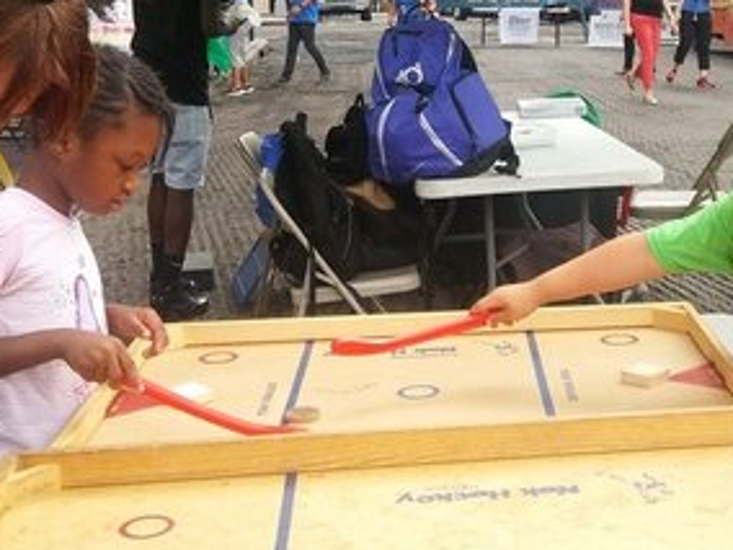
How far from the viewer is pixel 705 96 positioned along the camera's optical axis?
55.9 feet

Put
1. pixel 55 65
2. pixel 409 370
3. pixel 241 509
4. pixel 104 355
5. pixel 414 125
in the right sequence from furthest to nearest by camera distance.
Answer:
pixel 414 125 → pixel 409 370 → pixel 104 355 → pixel 241 509 → pixel 55 65

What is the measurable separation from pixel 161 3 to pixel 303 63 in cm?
1651

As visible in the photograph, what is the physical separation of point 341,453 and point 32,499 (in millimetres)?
489

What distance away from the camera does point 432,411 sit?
8.42 ft

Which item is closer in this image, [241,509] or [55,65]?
[55,65]

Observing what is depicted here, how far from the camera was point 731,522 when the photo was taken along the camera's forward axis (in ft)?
6.08

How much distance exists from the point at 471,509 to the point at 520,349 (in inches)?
42.3

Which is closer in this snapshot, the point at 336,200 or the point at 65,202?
the point at 65,202

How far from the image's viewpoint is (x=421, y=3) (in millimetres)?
19071

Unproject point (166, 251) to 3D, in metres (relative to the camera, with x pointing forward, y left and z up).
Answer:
(6.48, 0.99, 0.12)

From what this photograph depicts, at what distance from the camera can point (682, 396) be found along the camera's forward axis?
8.57 feet

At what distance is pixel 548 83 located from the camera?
18720 millimetres

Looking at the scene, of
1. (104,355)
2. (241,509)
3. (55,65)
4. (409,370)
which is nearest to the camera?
(55,65)

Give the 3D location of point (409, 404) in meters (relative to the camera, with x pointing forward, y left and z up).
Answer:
(2.61, -0.09, -0.26)

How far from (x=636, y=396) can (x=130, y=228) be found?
22.0ft

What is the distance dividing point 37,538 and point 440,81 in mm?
4053

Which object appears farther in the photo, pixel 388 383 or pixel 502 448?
pixel 388 383

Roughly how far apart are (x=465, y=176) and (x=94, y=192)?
296cm

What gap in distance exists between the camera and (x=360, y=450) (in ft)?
6.84

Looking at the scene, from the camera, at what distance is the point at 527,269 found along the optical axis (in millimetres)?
5952

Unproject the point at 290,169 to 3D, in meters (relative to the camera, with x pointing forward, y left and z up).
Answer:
(5.58, 0.33, 0.46)

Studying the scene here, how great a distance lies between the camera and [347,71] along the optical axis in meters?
21.1
